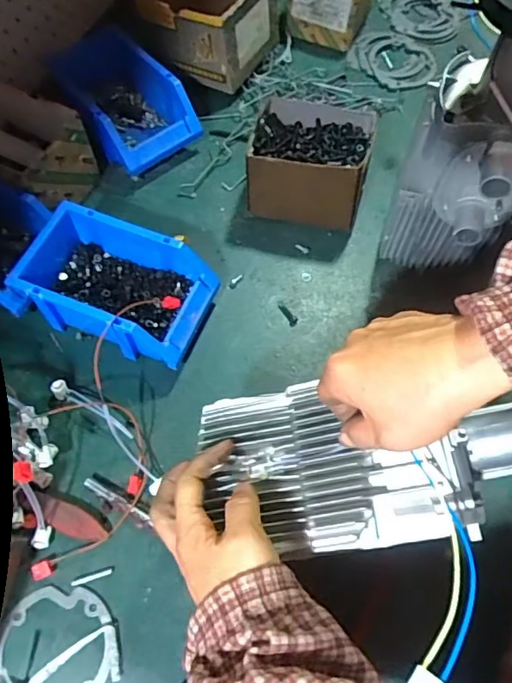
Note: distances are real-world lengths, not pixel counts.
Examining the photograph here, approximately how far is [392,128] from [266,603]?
0.642 meters

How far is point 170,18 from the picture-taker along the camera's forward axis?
0.674m

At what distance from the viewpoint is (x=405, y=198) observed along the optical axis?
0.509m

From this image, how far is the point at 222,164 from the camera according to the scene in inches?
27.04

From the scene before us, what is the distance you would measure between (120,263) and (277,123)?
0.250 meters

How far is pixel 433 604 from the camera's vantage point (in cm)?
45.0

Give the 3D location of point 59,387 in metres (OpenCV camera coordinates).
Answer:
(-0.199, 0.046, 0.529)

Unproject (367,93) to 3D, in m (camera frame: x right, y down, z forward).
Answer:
(0.159, -0.354, 0.748)

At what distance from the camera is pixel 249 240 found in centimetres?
63.6

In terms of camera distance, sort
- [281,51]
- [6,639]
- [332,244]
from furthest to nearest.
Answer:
[281,51], [332,244], [6,639]

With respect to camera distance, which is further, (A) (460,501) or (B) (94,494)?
(B) (94,494)

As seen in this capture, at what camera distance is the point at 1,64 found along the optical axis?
653 millimetres

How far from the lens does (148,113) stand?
2.358 feet

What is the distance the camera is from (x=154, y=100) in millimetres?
707

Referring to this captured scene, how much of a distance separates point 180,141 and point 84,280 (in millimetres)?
229

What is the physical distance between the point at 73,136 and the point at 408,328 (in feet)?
1.531

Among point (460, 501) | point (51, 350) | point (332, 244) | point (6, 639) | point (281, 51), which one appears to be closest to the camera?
point (460, 501)

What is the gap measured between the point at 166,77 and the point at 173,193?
14.2cm

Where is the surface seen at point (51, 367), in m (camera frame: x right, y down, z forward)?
(-0.218, 0.027, 0.555)

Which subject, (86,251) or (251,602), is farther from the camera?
(86,251)

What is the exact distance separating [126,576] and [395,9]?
0.899 metres

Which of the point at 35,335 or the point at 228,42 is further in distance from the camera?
the point at 228,42

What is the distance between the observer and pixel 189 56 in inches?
28.12
